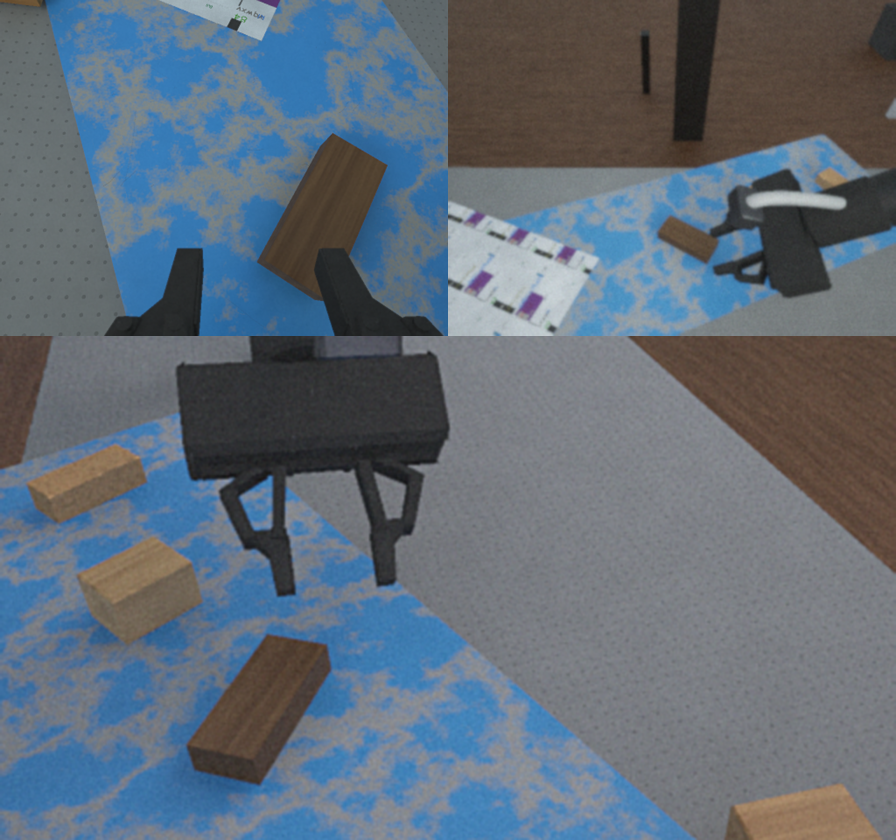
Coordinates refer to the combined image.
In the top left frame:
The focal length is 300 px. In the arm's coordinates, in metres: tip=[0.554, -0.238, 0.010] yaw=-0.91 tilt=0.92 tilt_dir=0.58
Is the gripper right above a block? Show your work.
Block: at (323, 213)
Going straight down, the gripper lands at: (238, 265)
Offset right in the image ~ 0.046 m
Offset up in the image ~ 0.027 m
Image right, in the arm's axes = (cos(yaw), sin(yaw)) = (cos(-0.91), sin(-0.91)) = (0.614, -0.790)
Image up, in the arm's axes = (-sin(yaw), cos(yaw)) = (0.790, 0.614)
Move = offset right * image right + offset up * image up = 0.046 * (0.614, -0.790) + 0.027 * (0.790, 0.614) = (0.050, -0.020) m
New position = tip + move = (0.554, -0.238) + (0.050, -0.020) = (0.604, -0.258) m
Distance to move = sqrt(0.050**2 + (-0.020)**2) = 0.054 m
Lined up (within 0.02 m)? 0.054 >= 0.02, so no
